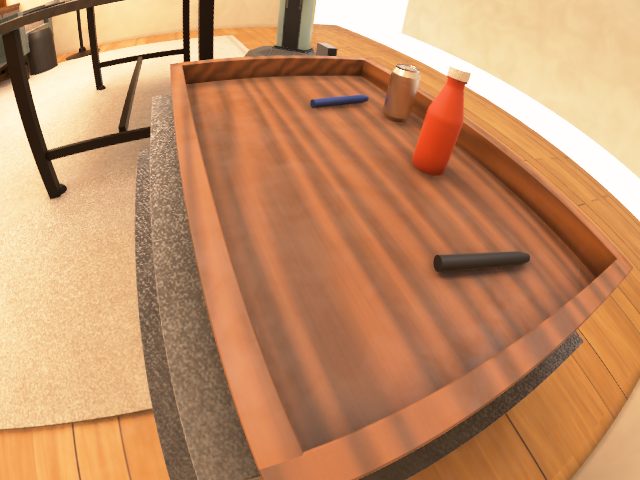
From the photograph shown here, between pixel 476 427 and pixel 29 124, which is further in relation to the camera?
pixel 29 124

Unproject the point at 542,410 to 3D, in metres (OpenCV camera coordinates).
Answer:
(0.637, 0.488, 0.711)

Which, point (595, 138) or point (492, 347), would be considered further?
point (595, 138)

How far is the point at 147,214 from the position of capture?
25.64 inches

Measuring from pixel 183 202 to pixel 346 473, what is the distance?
0.38 meters

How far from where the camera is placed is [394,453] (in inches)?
6.90

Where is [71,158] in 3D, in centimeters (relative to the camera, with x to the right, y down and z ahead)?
(-120.3, -39.5, 125.8)

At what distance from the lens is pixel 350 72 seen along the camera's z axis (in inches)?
33.98

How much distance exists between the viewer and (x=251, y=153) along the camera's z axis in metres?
0.49

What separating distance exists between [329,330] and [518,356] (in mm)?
171

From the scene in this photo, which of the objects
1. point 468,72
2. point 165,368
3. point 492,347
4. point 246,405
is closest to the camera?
point 246,405

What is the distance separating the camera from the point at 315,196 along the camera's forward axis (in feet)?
1.43

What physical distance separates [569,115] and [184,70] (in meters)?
4.31

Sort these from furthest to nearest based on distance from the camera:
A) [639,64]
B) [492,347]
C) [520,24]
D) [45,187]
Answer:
[520,24] → [639,64] → [45,187] → [492,347]

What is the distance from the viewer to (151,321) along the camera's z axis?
47.9cm

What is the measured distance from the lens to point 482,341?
302mm

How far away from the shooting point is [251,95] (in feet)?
2.21

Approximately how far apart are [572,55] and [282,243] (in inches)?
177.26

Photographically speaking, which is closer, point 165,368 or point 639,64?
point 165,368

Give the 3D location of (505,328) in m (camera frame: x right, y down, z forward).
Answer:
(0.203, 0.097, 0.316)

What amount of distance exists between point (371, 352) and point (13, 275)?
1177 millimetres

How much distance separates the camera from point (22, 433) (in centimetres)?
47.8

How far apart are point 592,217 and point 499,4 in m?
3.83
